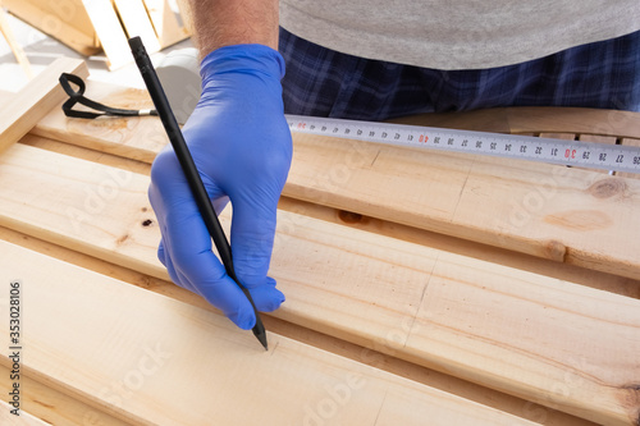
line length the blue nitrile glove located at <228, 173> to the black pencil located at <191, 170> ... 3.7 cm.
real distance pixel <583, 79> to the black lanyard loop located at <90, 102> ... 38.0 cm.
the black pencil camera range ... 45.2 cm.
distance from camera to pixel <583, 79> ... 60.9 cm.
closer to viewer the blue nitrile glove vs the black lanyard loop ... The blue nitrile glove.
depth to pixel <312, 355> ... 47.4 cm.
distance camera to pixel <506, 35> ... 56.4 cm.
